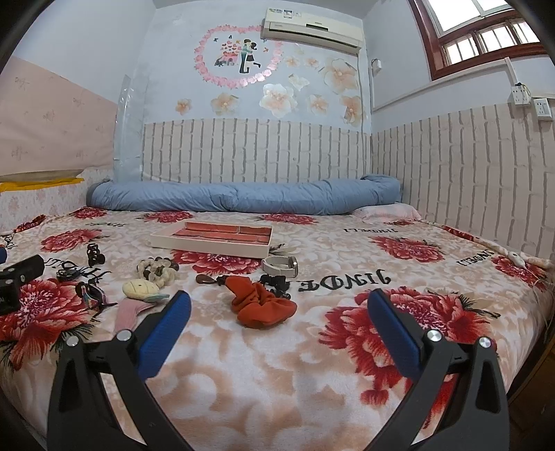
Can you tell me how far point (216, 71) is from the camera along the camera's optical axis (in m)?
1.281

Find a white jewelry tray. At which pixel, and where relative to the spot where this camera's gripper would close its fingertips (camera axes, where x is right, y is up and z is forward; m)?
[207, 247], offset (-0.174, -0.013, 0.378)

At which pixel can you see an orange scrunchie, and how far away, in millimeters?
[262, 304], 263 millimeters

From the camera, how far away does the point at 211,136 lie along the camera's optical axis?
1.406 meters

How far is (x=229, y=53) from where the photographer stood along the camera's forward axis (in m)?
1.253

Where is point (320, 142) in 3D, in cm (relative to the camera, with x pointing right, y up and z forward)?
(32.5, 65.5, 152.7)

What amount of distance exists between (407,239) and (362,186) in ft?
1.636

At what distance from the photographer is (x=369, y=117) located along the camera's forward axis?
1521 mm

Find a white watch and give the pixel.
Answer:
(280, 266)

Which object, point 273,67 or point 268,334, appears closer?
point 268,334

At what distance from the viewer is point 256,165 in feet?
4.934

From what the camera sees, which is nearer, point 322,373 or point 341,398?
point 341,398

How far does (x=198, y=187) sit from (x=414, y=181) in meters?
1.284

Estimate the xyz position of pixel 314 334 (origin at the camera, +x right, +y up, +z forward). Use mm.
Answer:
(45, -133, 241)

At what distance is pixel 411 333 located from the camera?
6.6 cm

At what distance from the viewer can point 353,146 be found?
1.565 meters

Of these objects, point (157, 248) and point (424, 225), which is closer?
point (157, 248)

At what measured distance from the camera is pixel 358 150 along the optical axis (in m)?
1.576

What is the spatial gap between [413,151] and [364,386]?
1.361 metres

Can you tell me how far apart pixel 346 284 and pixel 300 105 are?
4.859ft
